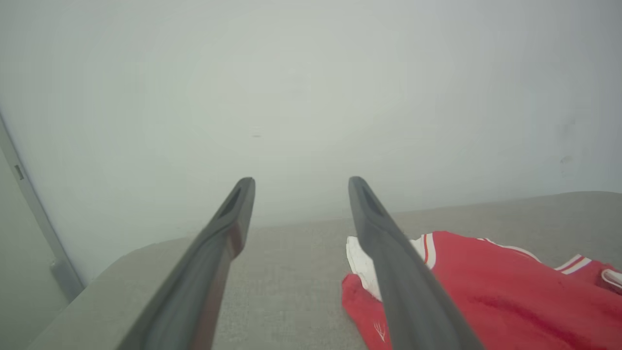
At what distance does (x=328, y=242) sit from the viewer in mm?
414

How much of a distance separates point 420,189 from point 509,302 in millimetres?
441

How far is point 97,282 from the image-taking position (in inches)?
15.15

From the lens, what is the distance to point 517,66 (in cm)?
56.5

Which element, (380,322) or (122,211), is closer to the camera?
(380,322)

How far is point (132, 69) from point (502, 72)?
2.886ft

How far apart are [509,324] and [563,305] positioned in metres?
0.073

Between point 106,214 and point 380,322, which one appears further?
point 106,214

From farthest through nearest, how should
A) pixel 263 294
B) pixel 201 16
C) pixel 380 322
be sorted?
pixel 201 16 → pixel 263 294 → pixel 380 322

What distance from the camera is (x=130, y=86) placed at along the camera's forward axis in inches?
21.05

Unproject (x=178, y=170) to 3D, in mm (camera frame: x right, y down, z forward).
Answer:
(-333, 7, 597)

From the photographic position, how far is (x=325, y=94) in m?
0.563

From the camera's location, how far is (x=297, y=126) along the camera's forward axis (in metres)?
0.581

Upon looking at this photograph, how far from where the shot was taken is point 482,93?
581 millimetres

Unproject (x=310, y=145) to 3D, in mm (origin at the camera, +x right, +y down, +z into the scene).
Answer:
(2, -56, 596)

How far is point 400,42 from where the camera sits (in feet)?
1.765

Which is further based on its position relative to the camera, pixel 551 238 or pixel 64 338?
pixel 551 238

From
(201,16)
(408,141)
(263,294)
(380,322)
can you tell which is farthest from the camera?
(408,141)

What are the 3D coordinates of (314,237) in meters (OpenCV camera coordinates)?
(0.009, 0.128, 0.434)

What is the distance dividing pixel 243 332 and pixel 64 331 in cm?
25.4

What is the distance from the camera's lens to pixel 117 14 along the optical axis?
491mm

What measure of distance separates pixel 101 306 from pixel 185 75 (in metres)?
0.462

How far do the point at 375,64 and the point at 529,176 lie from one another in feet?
1.823
